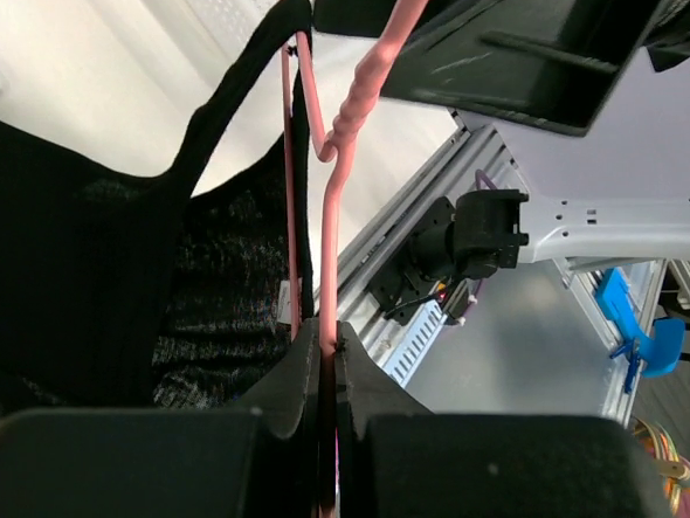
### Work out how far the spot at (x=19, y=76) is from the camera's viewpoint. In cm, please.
It's roughly 36.1 cm from the lens.

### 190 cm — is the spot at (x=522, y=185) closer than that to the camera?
yep

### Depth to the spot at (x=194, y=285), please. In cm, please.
Close to 36.8 cm.

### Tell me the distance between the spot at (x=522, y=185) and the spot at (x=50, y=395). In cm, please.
Close to 75.0 cm.

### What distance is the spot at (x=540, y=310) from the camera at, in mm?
Estimated at 761 mm.

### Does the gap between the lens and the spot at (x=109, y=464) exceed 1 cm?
yep

